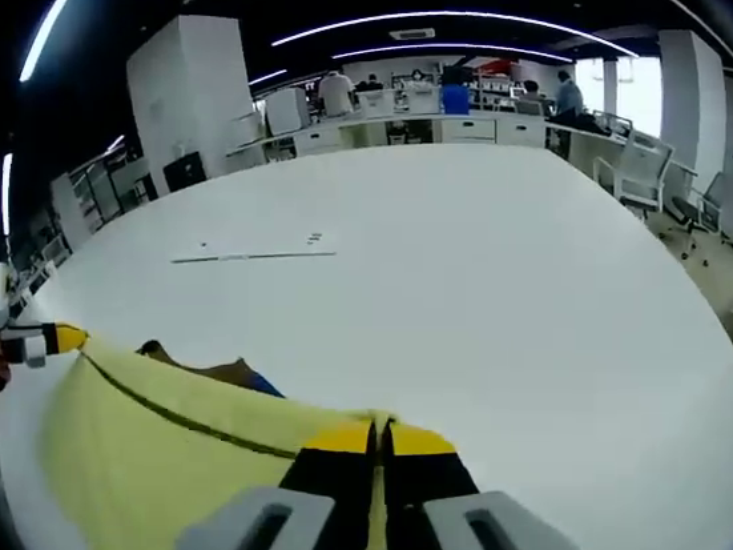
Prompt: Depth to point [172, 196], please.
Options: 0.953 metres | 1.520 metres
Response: 0.953 metres

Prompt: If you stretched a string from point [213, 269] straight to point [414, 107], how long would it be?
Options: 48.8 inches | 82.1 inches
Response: 82.1 inches

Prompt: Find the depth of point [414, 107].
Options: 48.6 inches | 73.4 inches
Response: 73.4 inches

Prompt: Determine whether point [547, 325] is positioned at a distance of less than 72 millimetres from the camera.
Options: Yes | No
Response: No

